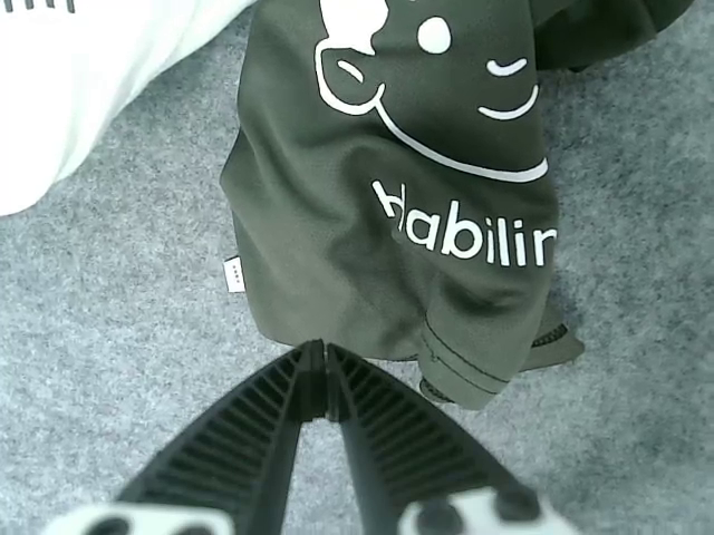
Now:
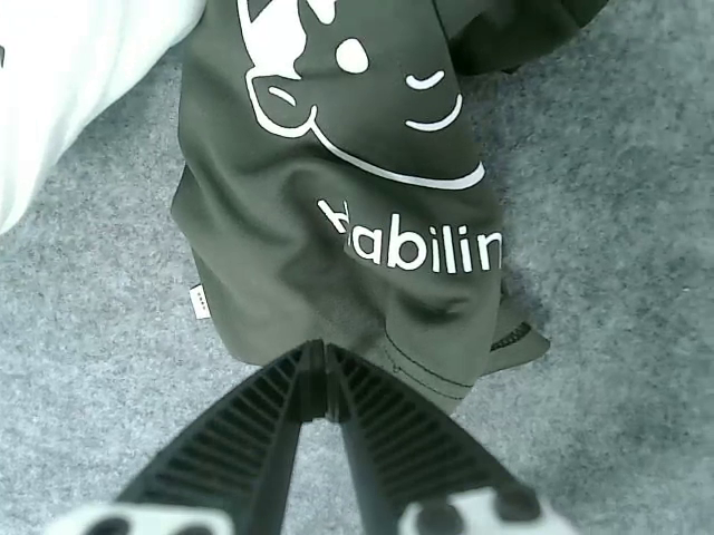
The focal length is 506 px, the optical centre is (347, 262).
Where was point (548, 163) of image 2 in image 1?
[600, 166]
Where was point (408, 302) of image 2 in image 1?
[455, 291]
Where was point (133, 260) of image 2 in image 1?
[169, 226]
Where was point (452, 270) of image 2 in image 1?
[505, 262]
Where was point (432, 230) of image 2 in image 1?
[488, 221]
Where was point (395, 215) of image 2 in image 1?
[454, 202]
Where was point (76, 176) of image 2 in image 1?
[120, 135]
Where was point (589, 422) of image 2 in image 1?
[609, 430]
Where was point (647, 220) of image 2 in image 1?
[690, 233]
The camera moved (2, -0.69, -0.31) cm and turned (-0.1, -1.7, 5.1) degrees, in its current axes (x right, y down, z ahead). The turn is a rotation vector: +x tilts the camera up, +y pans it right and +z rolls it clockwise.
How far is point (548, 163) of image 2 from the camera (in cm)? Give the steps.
In image 1: (600, 166)
Lens distortion: small
Corrected for the turn = (600, 166) rotated by (0.1, 1.7, -5.1) degrees = (609, 140)
Shift in x = 609 - 548 = 61 px
Pixels from centre = 609 - 347 = 262 px
Depth = (focal length × move right - pixels from centre × move ahead) / shift = (506 × 2 - 262 × (-0.31)) / 61 = (1012 - (-81.22)) / 61 = 1093.22 / 61 = 17.9 cm
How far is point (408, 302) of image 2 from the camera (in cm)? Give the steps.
In image 1: (455, 291)
Lens distortion: small
Corrected for the turn = (455, 291) rotated by (0.1, 1.7, -5.1) degrees = (473, 280)
Shift in x = 473 - 408 = 65 px
Pixels from centre = 473 - 347 = 126 px
Depth = (focal length × move right - pixels from centre × move ahead) / shift = (506 × 2 - 126 × (-0.31)) / 65 = (1012 - (-39.06)) / 65 = 1051.06 / 65 = 16.2 cm
